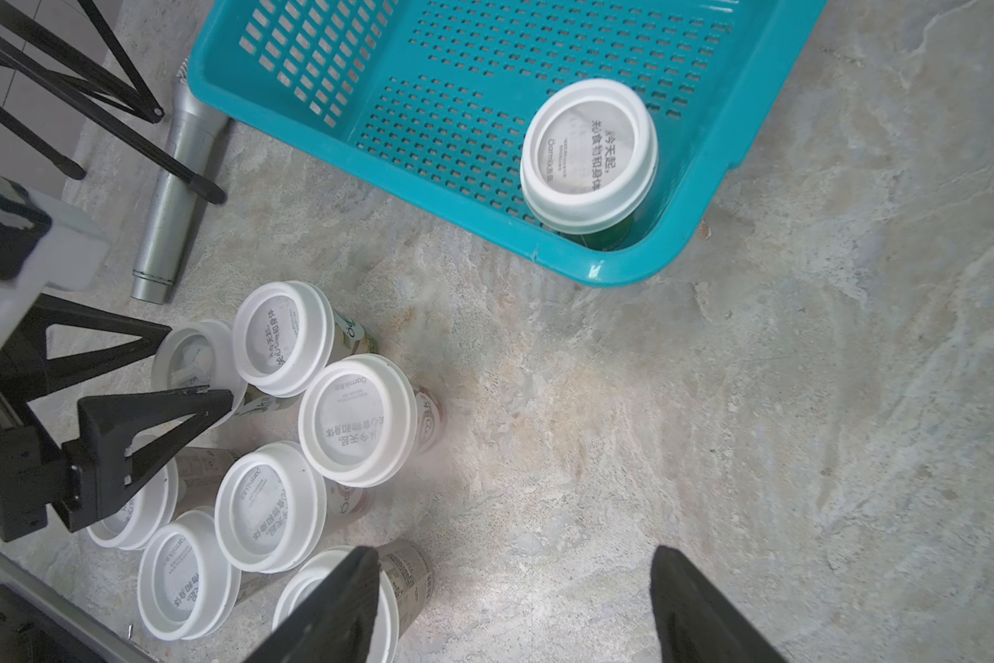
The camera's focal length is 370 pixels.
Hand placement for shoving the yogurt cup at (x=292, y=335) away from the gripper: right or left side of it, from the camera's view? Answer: right
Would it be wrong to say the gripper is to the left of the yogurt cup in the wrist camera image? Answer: yes
